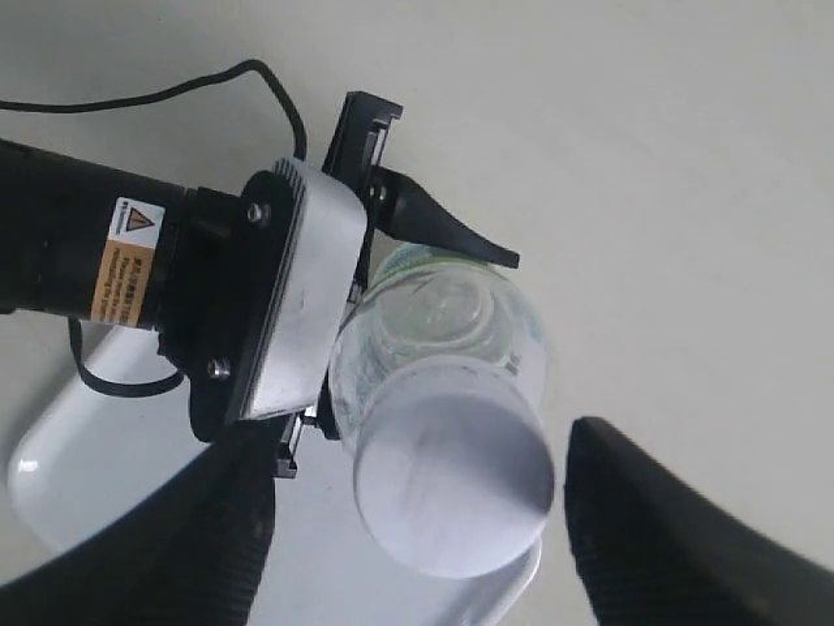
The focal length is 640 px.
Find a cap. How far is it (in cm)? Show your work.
Location: (456, 476)
Edge pixels: (408, 365), (489, 570)
Span in the image = √((489 − 408)² + (570 − 365)²) = 220 px
Actual span ≈ 4.2 cm
Depth = focal length × actual span ÷ span in the image = 640 × 4.2 ÷ 220 = 12.2 cm
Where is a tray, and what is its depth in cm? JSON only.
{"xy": [97, 453], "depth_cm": 38.3}
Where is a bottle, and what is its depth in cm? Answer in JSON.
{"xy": [441, 359], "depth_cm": 13.5}
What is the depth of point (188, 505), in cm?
8.6
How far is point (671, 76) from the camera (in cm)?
35.5
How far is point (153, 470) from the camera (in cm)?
37.7
